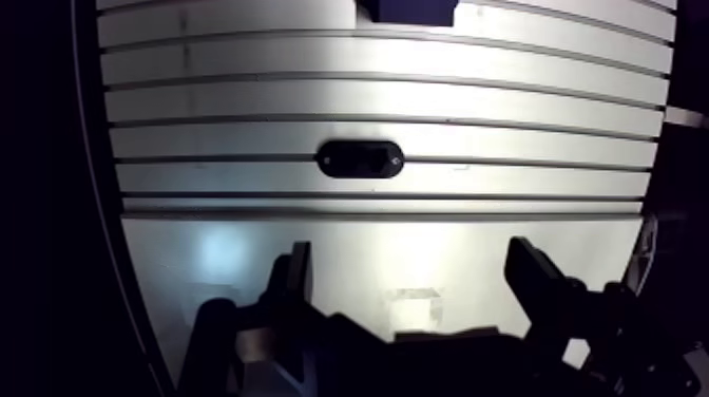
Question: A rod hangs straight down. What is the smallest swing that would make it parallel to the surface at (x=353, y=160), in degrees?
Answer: approx. 75°

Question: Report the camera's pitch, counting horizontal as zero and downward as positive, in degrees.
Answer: approx. 67°

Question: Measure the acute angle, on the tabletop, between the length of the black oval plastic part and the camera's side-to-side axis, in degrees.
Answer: approx. 1°

